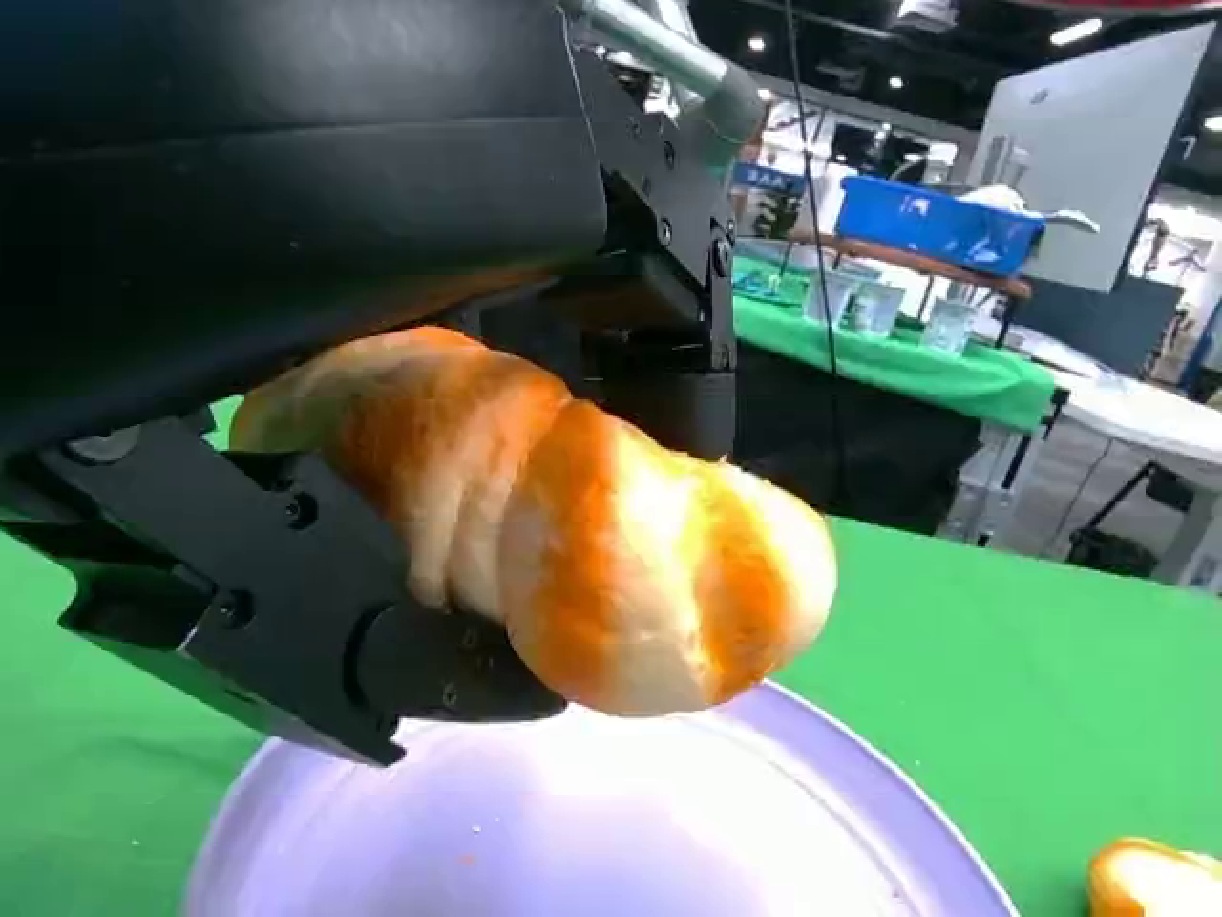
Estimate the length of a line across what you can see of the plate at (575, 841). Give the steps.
True span ~ 18.7 cm
Opposite edges: (224, 799), (928, 799)
Apparent span = 928 - 224 = 704 px
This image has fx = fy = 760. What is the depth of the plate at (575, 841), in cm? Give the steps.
Distance from the camera = focal length * true span / apparent span = 760 * 18.7 / 704 = 20.2 cm
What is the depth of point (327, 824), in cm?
18.4
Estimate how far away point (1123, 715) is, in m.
0.33
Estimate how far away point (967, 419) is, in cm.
85.5
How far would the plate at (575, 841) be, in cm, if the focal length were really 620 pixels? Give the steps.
Distance from the camera = focal length * true span / apparent span = 620 * 18.7 / 704 = 16.5 cm
